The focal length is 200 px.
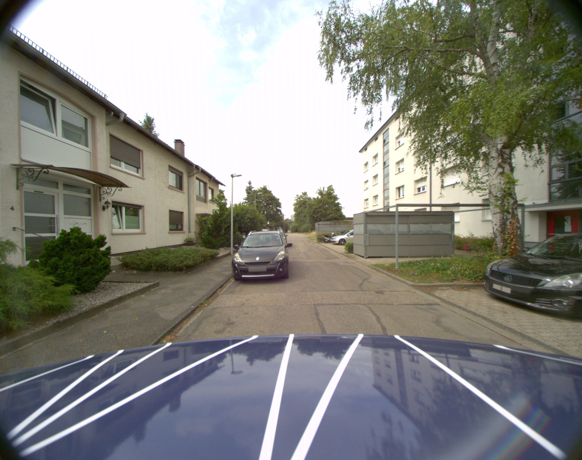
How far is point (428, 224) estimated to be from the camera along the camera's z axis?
10.0 meters

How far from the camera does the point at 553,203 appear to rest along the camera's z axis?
9226mm

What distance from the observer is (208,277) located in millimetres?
6882

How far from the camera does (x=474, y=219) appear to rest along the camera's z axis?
43.3 feet

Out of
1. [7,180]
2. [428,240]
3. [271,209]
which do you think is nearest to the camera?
[7,180]

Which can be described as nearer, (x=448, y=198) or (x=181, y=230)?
(x=181, y=230)

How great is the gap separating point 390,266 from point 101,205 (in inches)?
444

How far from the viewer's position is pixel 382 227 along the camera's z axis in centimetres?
999

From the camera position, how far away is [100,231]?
7.20 metres

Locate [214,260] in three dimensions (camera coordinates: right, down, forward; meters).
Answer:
(-3.44, 1.24, 9.08)

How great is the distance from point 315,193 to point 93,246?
28729mm

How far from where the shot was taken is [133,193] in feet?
31.9

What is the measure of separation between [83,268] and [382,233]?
1039cm

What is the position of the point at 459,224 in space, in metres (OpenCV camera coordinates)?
(11.71, -0.56, 14.27)

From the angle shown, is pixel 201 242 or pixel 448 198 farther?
pixel 448 198

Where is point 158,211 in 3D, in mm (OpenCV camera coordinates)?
(-7532, -1195, 11528)

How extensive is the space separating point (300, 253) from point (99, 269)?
1037 cm

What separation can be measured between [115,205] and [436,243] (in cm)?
1479

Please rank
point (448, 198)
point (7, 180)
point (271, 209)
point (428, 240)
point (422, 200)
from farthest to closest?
point (271, 209) → point (422, 200) → point (448, 198) → point (428, 240) → point (7, 180)

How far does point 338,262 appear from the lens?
34.1 ft

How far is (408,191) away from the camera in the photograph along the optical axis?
20.2 m

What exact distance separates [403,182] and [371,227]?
47.6 ft

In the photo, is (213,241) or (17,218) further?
(213,241)
